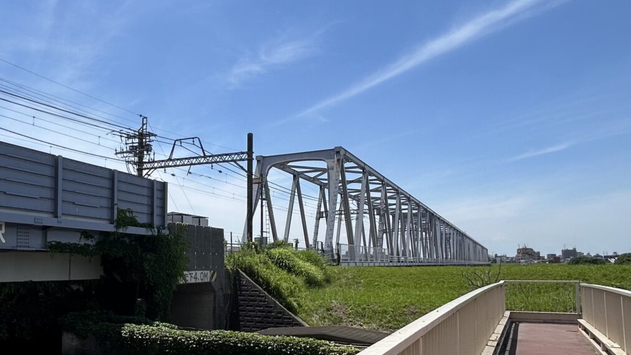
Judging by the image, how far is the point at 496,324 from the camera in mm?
11544

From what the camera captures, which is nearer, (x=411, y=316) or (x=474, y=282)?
(x=411, y=316)

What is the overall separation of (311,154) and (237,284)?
24604 millimetres

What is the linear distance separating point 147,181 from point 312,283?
11.9 metres

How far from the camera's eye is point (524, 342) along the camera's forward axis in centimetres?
1111

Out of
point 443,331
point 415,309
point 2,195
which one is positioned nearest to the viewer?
point 443,331

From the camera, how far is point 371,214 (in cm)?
5279

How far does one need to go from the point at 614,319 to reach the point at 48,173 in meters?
11.9

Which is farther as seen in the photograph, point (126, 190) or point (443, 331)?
point (126, 190)

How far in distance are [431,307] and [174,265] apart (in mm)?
8442

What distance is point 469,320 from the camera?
6.45 meters

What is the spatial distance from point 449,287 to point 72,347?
14626 millimetres

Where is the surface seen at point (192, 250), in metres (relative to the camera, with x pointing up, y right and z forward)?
(-2.71, -4.61, 18.87)

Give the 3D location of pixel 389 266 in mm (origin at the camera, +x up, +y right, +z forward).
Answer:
(-6289, 4799, 37294)

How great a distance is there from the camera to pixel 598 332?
37.5 ft

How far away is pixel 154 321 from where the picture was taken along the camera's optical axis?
51.3 ft

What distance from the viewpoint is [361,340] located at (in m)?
13.6

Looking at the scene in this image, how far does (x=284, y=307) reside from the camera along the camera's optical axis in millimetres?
21335

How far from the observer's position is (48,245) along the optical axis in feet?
42.0

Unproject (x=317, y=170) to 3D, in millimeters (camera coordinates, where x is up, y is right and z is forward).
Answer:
(473, -217, 49250)

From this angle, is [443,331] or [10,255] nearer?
[443,331]

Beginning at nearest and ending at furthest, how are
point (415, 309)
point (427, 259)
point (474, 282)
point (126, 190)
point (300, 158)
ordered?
point (126, 190) < point (415, 309) < point (474, 282) < point (300, 158) < point (427, 259)

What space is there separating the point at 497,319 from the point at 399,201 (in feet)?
183
